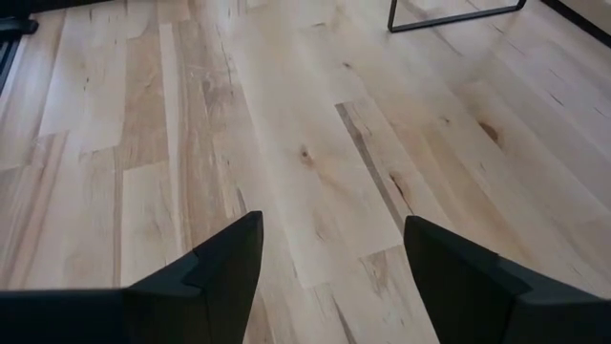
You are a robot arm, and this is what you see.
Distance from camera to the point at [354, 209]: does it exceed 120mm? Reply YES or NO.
YES.

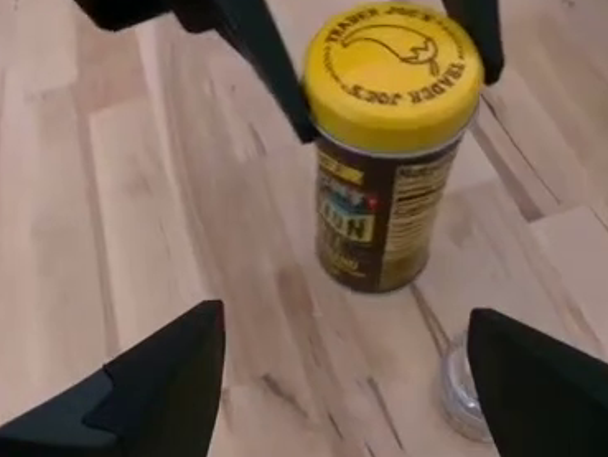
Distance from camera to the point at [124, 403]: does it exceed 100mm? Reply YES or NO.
NO.

